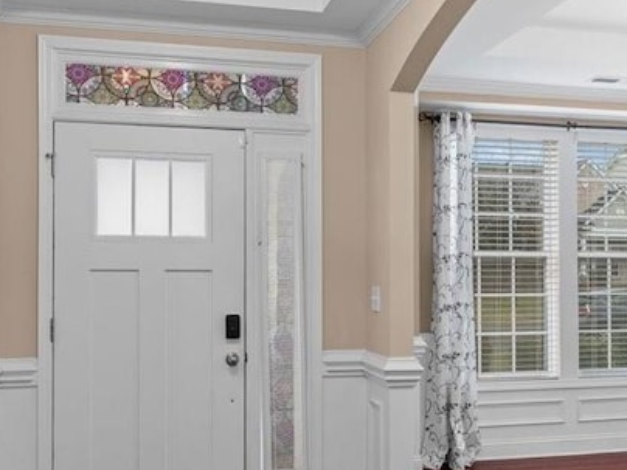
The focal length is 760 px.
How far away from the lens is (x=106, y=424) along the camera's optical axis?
385 cm

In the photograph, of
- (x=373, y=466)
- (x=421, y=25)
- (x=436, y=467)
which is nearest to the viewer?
(x=421, y=25)

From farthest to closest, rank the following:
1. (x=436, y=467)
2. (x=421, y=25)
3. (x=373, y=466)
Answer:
1. (x=436, y=467)
2. (x=373, y=466)
3. (x=421, y=25)

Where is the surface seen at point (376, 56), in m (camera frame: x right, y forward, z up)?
(0.33, 4.02, 0.93)

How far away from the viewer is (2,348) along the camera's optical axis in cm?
375

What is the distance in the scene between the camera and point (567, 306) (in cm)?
561

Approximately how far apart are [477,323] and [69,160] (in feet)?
10.1

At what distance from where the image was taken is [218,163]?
13.1ft

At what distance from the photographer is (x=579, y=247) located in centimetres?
570

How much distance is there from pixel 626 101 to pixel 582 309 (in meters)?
1.56

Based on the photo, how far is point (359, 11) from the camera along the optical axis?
3811mm

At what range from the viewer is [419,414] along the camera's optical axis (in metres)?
5.17

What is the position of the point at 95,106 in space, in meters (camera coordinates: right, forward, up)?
(-1.10, 3.91, 0.65)

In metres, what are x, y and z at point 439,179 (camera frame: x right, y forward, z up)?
(0.87, 5.24, 0.38)

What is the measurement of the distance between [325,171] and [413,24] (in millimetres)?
976

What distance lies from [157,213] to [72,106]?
0.67 metres

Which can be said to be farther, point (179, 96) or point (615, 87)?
point (615, 87)

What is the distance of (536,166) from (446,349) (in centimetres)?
155

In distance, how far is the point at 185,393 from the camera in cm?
393

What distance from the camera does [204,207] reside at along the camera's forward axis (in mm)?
3991

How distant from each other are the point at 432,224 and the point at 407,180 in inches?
63.7

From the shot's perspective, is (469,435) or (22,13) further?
(469,435)

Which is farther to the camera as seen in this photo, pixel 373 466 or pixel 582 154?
pixel 582 154
